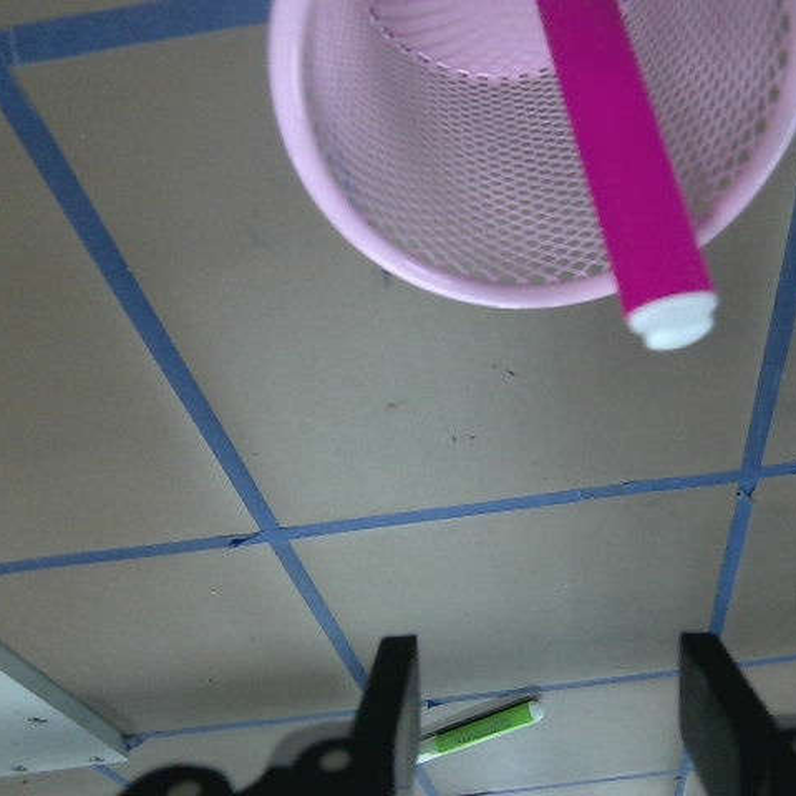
tool tip to the pink pen @ column 655, row 256: 9 centimeters
